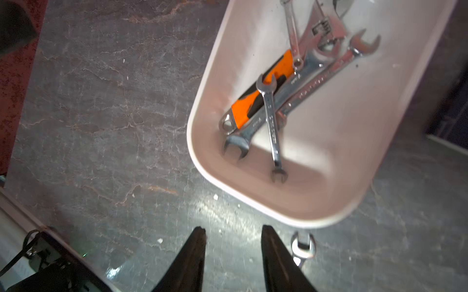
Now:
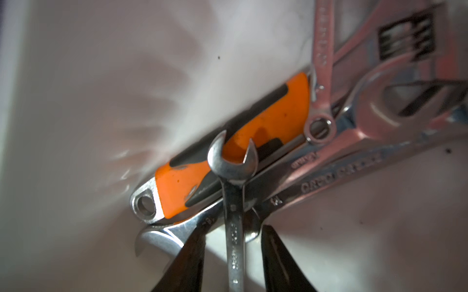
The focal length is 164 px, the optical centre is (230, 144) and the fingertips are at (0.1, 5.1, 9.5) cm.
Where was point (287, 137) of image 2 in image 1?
[287, 74]
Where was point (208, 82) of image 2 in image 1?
[250, 66]
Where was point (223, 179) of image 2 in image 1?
[264, 92]
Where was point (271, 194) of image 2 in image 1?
[285, 100]
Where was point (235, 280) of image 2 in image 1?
[276, 151]
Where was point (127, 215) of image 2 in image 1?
[217, 136]
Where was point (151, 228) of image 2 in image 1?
[231, 134]
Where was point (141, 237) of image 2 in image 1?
[226, 139]
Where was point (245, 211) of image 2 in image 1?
[275, 111]
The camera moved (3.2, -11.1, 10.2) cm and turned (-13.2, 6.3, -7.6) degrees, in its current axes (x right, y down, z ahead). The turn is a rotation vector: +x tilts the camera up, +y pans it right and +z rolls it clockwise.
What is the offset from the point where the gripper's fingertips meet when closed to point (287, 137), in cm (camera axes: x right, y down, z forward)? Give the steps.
Same point in image 1: (287, 74)
Lens distortion: small, but non-square pixels can throw off triangulation
Depth by eye ~ 7.9 cm
Right of the camera = (x - centre x) * depth / focal length = (287 - 230) * 7.9 / 164 = 2.7 cm
Down from the camera = (y - centre y) * depth / focal length = (137 - 144) * 7.9 / 164 = -0.3 cm
From the fingertips = (right, down, depth) - fingertips = (2.7, -0.3, 7.9) - (0.1, 5.1, 9.5) = (2.6, -5.4, -1.6) cm
Between the fingers? no
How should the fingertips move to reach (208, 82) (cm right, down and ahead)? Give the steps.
Same point in image 1: (250, 66)
Lens distortion: small, but non-square pixels can throw off triangulation
Depth by eye ~ 9.0 cm
Right of the camera ~ -1.2 cm
Down from the camera ~ -3.1 cm
From the fingertips = (right, down, depth) - fingertips = (-1.2, -3.1, 9.0) - (0.1, 5.1, 9.5) = (-1.3, -8.2, -0.5) cm
Between the fingers? no
